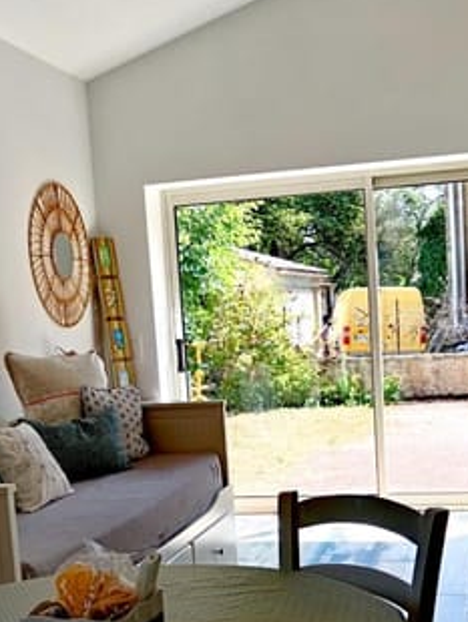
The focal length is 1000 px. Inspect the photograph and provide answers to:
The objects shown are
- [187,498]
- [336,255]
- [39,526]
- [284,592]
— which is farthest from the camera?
[336,255]

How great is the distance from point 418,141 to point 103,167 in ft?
5.75

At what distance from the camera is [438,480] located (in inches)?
221

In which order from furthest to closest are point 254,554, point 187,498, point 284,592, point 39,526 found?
1. point 254,554
2. point 187,498
3. point 39,526
4. point 284,592

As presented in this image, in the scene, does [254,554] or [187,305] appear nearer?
[254,554]

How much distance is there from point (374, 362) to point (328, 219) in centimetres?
84

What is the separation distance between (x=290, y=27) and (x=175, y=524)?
284 centimetres

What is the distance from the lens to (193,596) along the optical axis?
1.70 metres

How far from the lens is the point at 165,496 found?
383cm

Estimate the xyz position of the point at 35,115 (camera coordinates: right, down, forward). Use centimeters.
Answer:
(-97, -95, 507)

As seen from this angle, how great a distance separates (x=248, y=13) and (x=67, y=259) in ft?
5.27

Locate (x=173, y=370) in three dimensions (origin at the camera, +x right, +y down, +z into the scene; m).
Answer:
(-0.35, 0.35, 5.91)

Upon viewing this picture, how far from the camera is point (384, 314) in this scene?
565 cm

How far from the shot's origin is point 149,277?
5745mm

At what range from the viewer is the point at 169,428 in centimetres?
487

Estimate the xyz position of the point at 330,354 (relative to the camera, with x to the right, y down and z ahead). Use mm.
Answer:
(549, 249, 5729)

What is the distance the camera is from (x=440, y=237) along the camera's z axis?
559cm

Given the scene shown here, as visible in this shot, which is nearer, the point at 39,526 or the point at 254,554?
the point at 39,526

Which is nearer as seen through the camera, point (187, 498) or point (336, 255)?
point (187, 498)

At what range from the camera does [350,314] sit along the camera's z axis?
569 cm

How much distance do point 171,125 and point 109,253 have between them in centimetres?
78

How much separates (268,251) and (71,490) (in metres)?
2.34

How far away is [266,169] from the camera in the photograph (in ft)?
18.1
